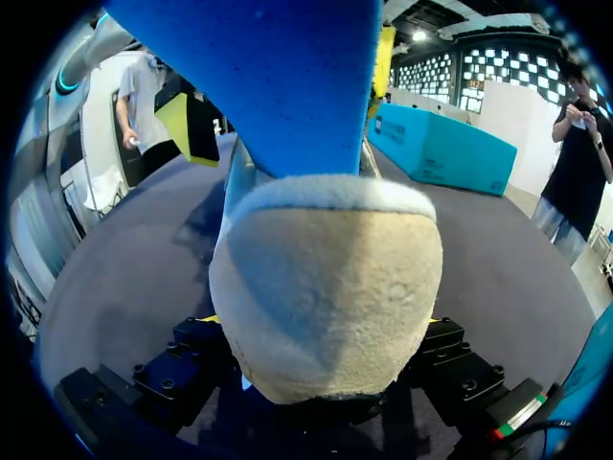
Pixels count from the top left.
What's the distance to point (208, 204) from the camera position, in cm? Approximately 25.5 cm
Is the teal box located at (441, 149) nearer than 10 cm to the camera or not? No
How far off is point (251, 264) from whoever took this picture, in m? Approximately 0.051 m
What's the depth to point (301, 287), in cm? Approximately 4.8 cm
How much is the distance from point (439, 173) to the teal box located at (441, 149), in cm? Approximately 5.2 cm
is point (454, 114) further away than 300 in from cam No
